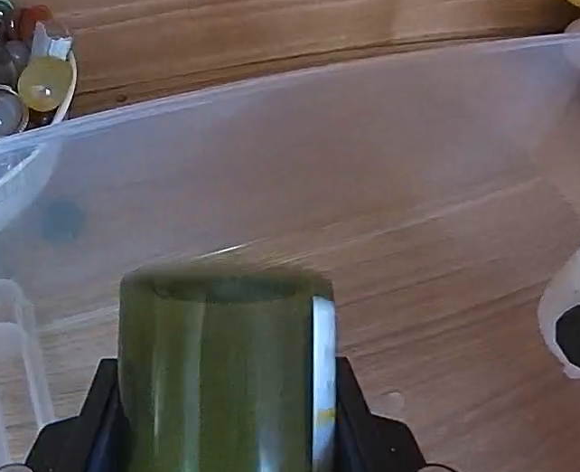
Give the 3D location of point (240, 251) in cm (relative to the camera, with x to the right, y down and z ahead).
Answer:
(-1.8, 0.6, 20.3)

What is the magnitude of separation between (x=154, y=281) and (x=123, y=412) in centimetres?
2.4

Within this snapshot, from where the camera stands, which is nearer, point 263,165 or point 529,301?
point 263,165

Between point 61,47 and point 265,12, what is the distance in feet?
0.369

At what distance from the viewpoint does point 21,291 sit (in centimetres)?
17.4

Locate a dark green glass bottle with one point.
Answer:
[228,420]

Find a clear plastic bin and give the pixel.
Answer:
(232, 96)

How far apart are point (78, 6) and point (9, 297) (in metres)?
0.129

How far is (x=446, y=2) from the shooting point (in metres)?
0.287

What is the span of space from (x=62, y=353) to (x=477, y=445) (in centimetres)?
14.3

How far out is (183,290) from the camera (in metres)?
0.090

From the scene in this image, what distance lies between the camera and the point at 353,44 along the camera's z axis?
0.288 m

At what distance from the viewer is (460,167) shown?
0.735 feet

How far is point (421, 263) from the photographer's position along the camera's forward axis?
0.688 ft

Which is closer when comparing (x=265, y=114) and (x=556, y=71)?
(x=265, y=114)

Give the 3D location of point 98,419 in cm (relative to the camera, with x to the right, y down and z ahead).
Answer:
(-3.2, 3.1, 8.6)

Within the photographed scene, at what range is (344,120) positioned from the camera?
6.78 inches

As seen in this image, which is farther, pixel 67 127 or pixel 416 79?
pixel 416 79

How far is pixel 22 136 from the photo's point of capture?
130mm
